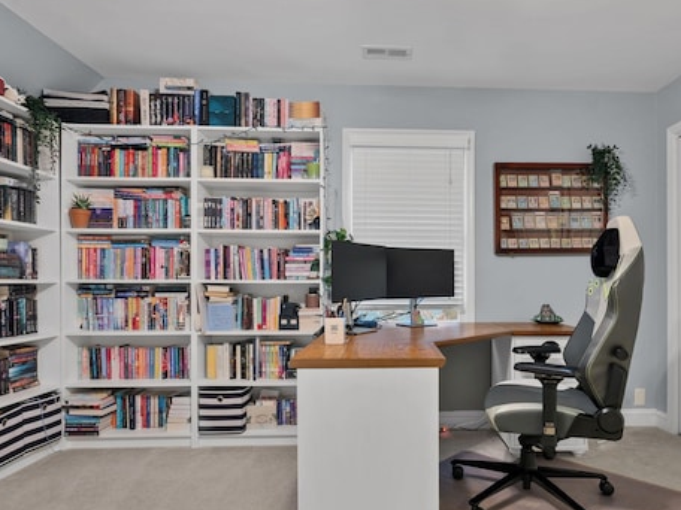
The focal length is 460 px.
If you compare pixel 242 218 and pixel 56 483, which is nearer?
pixel 56 483

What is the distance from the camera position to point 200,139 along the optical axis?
131 inches

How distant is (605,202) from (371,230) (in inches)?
70.0

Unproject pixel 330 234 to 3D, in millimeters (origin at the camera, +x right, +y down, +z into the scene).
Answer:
(-52, -138, 3272)

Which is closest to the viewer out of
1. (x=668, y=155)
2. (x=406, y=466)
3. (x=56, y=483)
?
(x=406, y=466)

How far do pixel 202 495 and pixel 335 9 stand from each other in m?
2.66

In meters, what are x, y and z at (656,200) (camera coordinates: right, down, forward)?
(2.40, -0.42, 3.26)

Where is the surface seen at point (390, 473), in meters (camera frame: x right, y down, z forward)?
(0.19, 0.83, 1.70)

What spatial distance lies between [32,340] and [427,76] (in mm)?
3093

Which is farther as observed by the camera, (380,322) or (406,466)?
(380,322)

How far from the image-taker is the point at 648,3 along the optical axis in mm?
2305

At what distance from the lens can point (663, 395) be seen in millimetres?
3122

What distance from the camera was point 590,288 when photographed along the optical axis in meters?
2.23

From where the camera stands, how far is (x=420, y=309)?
3407mm

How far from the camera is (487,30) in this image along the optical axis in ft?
8.74

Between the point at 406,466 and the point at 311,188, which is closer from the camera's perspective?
the point at 406,466

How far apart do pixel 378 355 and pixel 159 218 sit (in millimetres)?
2127

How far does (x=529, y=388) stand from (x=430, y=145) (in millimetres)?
1961

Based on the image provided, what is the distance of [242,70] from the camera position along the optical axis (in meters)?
3.38

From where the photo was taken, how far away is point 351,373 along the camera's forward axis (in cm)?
173

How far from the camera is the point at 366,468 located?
5.62 ft

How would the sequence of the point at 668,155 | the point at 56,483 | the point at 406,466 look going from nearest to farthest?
the point at 406,466 → the point at 56,483 → the point at 668,155

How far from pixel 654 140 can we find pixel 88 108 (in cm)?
401
